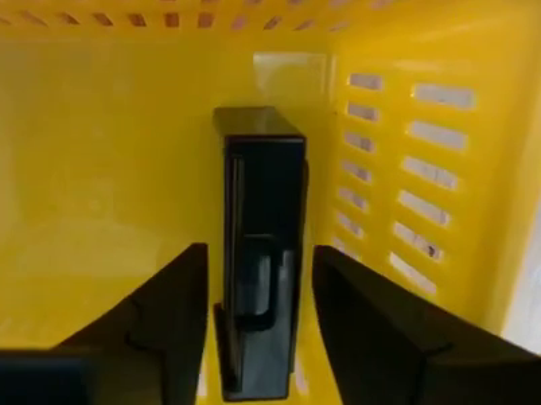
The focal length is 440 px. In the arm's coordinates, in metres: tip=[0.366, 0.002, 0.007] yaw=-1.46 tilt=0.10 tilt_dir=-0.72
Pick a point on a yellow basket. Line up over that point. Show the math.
Yellow basket: pixel (15, 70)
Going straight down, the gripper lands at: (265, 262)
Error right in the image ≈ -0.060 m
Error up in the image ≈ 0.046 m
Image right, in the arm's axes = (cos(yaw), sin(yaw)) = (cos(-1.46), sin(-1.46)) = (0.111, -0.994)
Image up, in the arm's axes = (-sin(yaw), cos(yaw)) = (0.994, 0.111)
Move = error right · image right + error up · image up = -0.060 · (0.111, -0.994) + 0.046 · (0.994, 0.111) = (0.039, 0.065) m
Target = tip + move = (0.366, 0.002) + (0.039, 0.065) = (0.405, 0.067) m
Distance to move = √(0.039² + 0.065²) = 0.076 m
Lined up to begin with (within 0.02 m)? 0.076 ≥ 0.02, so no
